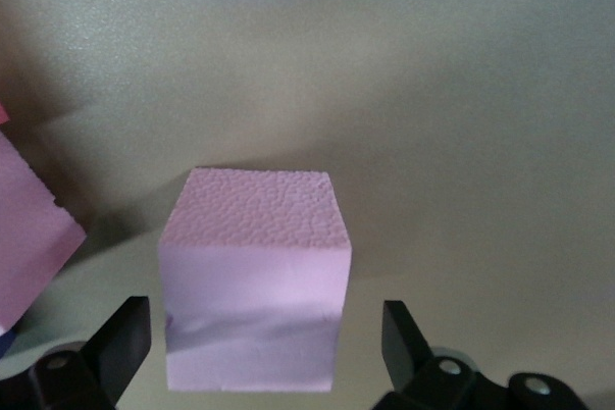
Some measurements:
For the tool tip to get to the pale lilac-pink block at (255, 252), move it one millimetre left, forty millimetres up and thirty-eight millimetres back.
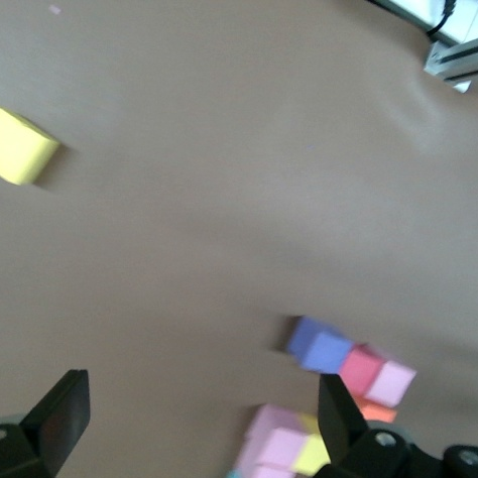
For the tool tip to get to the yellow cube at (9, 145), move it two hundred thirty-one millimetres left, one hundred forty-nine millimetres up and two hundred seventy-five millimetres forward.
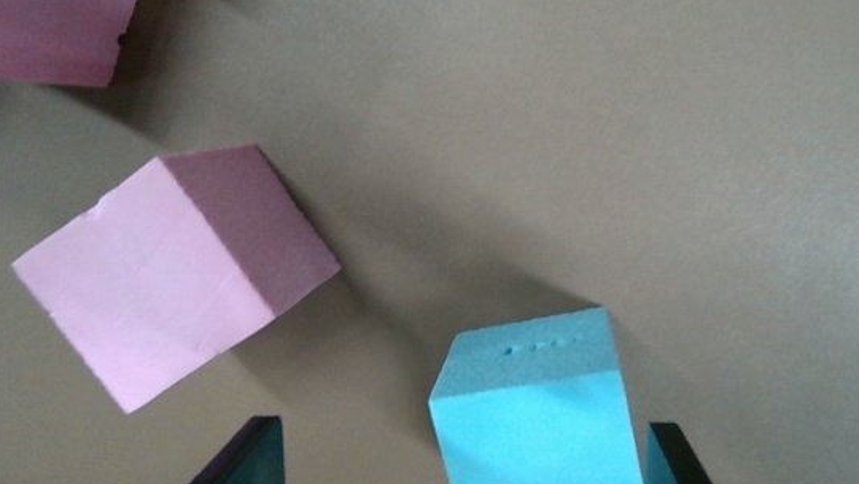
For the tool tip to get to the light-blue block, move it eighteen millimetres right, eight millimetres up and twenty-one millimetres forward.
